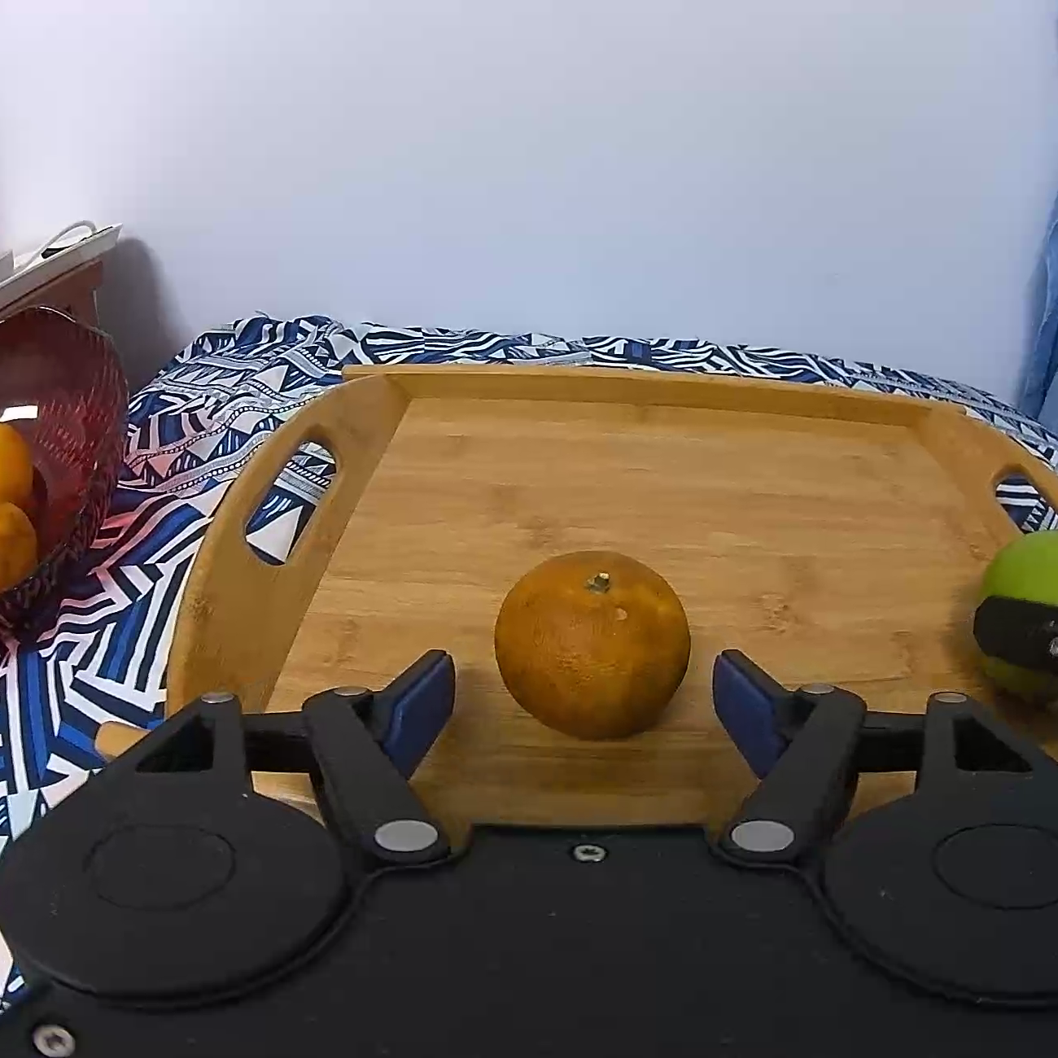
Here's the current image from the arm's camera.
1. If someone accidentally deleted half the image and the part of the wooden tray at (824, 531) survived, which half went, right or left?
left
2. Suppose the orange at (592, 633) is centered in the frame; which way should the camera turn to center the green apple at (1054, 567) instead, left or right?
right
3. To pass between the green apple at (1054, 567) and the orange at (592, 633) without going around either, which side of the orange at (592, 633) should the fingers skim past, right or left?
right
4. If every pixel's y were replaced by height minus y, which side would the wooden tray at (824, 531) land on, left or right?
right
